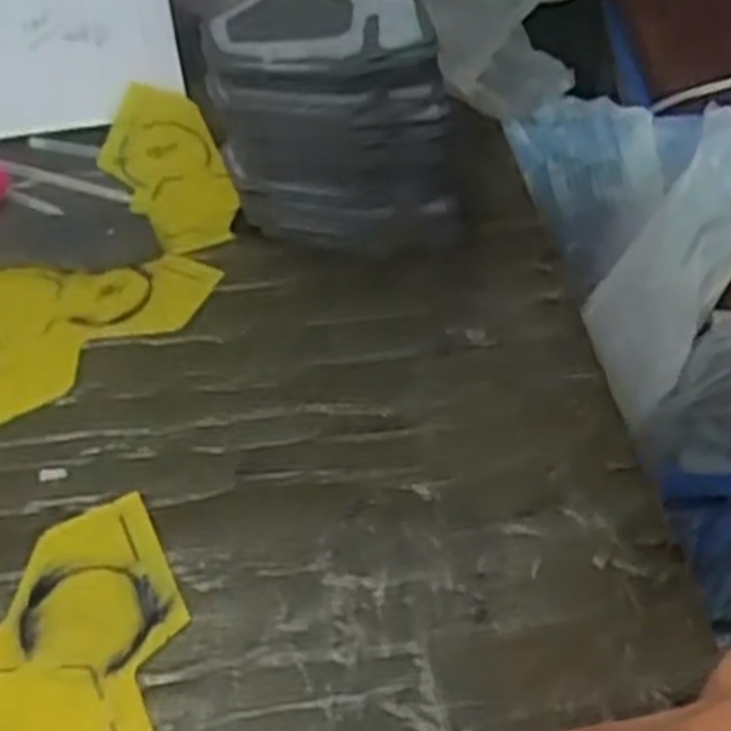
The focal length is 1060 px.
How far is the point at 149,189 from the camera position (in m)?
0.57

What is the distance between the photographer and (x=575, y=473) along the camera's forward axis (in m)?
0.44

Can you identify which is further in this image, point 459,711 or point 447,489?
point 447,489

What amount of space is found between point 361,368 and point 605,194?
51.3 centimetres

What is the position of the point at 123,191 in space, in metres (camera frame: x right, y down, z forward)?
(-0.126, -0.091, 0.568)

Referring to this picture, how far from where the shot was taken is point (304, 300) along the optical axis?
514 mm

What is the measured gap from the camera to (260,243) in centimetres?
53.9

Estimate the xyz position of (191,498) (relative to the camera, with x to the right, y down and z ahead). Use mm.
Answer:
(-72, 55, 441)

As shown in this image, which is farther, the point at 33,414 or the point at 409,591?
the point at 33,414

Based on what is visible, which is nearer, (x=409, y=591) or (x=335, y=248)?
(x=409, y=591)

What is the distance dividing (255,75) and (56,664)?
0.833 ft

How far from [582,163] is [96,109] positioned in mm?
454

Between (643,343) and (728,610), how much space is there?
23.5 centimetres

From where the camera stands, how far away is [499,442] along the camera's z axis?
44.9 centimetres

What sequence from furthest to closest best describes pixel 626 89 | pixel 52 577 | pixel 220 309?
1. pixel 626 89
2. pixel 220 309
3. pixel 52 577

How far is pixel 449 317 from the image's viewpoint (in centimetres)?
50.1

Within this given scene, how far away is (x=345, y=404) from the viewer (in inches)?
18.64

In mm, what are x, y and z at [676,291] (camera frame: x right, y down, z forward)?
(265, -63, 892)

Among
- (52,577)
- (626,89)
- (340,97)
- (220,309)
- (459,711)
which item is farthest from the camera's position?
(626,89)

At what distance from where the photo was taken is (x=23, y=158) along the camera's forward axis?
58.2 cm

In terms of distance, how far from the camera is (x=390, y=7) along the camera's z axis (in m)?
0.47

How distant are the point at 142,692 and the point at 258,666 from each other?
42 millimetres

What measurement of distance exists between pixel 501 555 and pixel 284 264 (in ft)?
0.64
